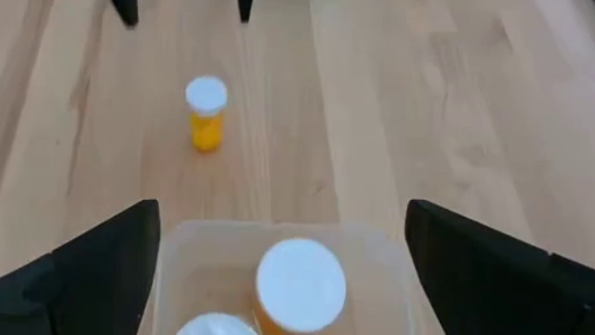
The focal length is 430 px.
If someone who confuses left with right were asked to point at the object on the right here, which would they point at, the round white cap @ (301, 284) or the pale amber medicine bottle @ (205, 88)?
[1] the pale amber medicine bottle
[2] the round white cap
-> [1]
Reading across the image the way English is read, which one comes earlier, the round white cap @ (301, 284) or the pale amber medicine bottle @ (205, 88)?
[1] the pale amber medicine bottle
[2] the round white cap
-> [1]
